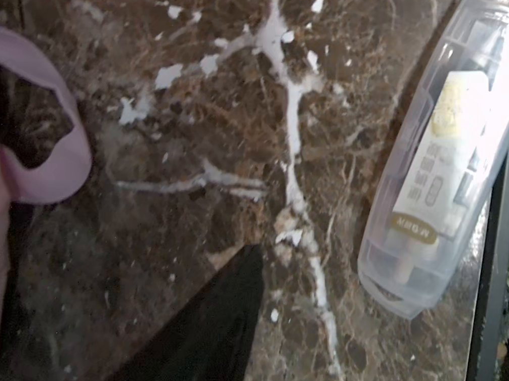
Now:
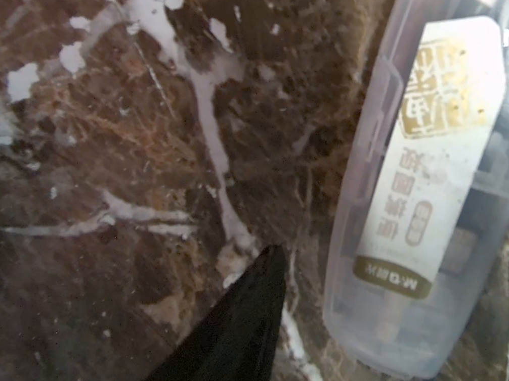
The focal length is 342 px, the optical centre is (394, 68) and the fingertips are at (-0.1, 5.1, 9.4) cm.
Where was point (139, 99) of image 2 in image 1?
[248, 96]
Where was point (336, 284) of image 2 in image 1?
[375, 232]
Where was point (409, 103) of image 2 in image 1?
[436, 115]
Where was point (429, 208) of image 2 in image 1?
[441, 181]
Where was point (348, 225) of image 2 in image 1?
[389, 191]
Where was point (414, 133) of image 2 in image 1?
[437, 133]
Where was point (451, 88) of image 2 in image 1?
[459, 109]
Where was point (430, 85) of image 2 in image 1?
[448, 106]
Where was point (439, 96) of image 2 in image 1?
[453, 113]
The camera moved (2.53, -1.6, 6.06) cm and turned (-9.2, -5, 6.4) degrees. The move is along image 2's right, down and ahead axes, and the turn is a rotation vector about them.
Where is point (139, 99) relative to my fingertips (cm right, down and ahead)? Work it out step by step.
In image 1: (248, 96)
Lens distortion: small
Without the rotation = (248, 96) rotated by (9.2, 5, -6.4) degrees = (283, 55)
Shift in x = 283 - 139 = 144 px
Pixels from centre = 283 - 394 = -111 px
Depth = (focal length × move right - pixels from centre × move ahead) / shift = (342 × 2.53 - (-111) × 6.06) / 144 = (865.26 - (-672.66)) / 144 = 1537.92 / 144 = 10.7 cm
Right of the camera = (x - centre x) × depth / focal length = (139 - 394) × 10.7 / 342 = -8.0 cm
Down from the camera = (y - centre y) × depth / focal length = (99 - 68) × 10.7 / 342 = 1.0 cm
Offset = (right, down, depth) - fingertips = (-8.0, 1.0, 10.7) - (-0.1, 5.1, 9.4) = (-7.9, -4.1, 1.3) cm
Between the fingers? no
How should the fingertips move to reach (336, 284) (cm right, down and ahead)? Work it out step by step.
In image 1: (375, 232)
Lens distortion: small
Without the rotation = (375, 232) rotated by (9.2, 5, -6.4) degrees = (419, 168)
Shift in y = 168 - 284 = -116 px
Pixels from centre = 168 - 68 = 100 px
Depth = (focal length × move down - pixels from centre × move ahead) / shift = (342 × (-1.6) - 100 × 6.06) / (-116) = (-547.2 - 606) / (-116) = -1153.2 / (-116) = 9.9 cm
Right of the camera ≈ -1.7 cm
Down from the camera ≈ 5.9 cm
Offset = (right, down, depth) - fingertips = (-1.7, 5.9, 9.9) - (-0.1, 5.1, 9.4) = (-1.6, 0.8, 0.5) cm
Between the fingers? yes
